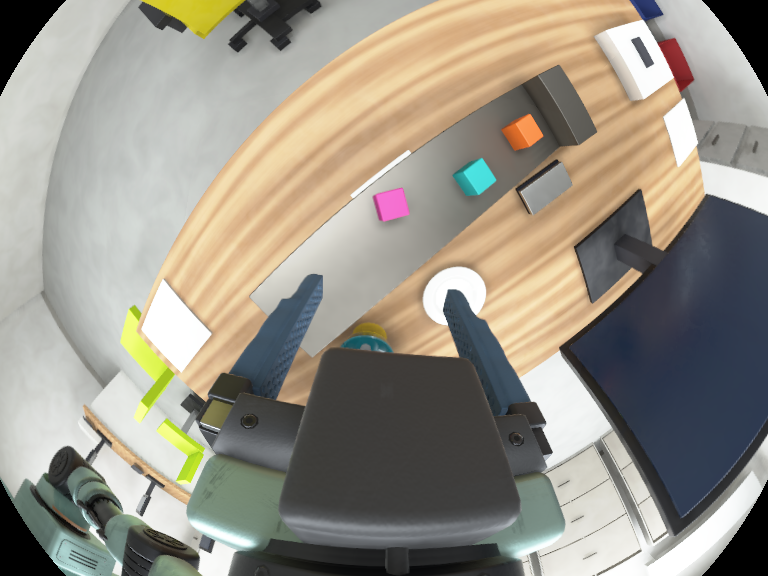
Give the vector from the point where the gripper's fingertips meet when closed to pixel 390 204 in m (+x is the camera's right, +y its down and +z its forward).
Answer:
(0.007, -0.101, 0.122)

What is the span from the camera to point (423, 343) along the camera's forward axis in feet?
1.85

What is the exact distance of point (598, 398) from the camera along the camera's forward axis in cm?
27.3

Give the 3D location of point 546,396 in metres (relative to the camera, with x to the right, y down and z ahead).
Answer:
(1.344, 0.897, 1.717)

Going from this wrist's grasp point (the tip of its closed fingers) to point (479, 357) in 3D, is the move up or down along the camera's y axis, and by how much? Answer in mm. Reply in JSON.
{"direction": "down", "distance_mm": 26}

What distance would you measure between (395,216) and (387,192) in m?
0.03

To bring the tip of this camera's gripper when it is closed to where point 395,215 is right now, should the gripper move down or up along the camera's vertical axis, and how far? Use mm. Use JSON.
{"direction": "up", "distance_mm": 88}

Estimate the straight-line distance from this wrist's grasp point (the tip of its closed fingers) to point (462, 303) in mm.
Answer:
51

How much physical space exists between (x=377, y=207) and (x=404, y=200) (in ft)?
0.11

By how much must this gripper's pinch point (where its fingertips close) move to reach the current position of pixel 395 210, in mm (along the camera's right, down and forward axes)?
(13, -94, 125)

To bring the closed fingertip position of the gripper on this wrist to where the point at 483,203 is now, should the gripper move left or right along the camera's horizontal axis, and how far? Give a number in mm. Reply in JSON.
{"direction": "right", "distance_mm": 144}

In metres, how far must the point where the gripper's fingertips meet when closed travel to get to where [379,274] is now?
0.18

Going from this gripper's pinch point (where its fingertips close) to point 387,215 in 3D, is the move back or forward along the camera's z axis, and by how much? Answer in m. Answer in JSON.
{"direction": "forward", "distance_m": 0.125}

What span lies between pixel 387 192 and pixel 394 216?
3.0 centimetres

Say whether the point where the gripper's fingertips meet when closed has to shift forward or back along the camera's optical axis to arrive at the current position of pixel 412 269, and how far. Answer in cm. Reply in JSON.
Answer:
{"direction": "forward", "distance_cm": 18.5}

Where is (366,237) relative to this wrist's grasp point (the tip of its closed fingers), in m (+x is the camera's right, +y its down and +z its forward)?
(-0.023, -0.069, 0.162)

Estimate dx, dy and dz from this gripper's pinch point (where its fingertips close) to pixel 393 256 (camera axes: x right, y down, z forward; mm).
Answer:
(12, -45, 175)

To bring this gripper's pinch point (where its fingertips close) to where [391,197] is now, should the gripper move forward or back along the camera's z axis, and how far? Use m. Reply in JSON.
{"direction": "forward", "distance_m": 0.120}

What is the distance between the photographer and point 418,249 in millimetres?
347

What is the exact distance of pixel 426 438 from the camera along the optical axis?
0.03 m
